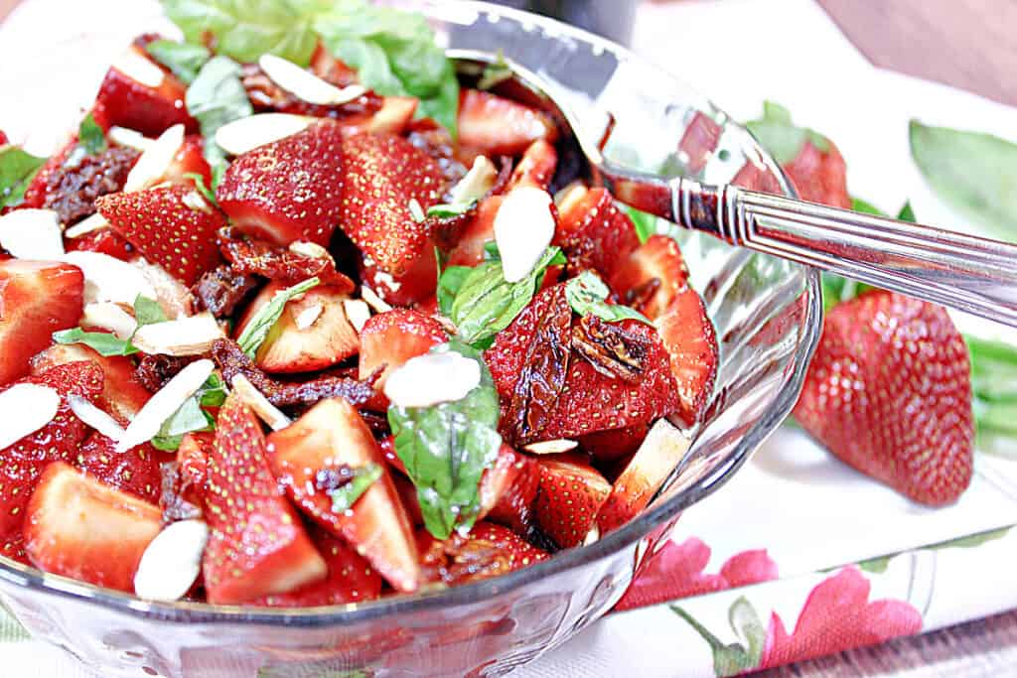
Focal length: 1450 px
1. is the whole strawberry at x=894, y=394 over 1.5 centimeters wide
Yes
2. The sliced strawberry at x=251, y=518 — real length? A rough figure will do.
It measures roughly 3 centimeters.
3. how long is the sliced almond at x=307, y=82
A rough figure will do.
Best guess, 2 centimeters.
4. For the strawberry slice with white flesh at x=328, y=462 and the whole strawberry at x=894, y=394, which is farther from the camera?
That would be the whole strawberry.
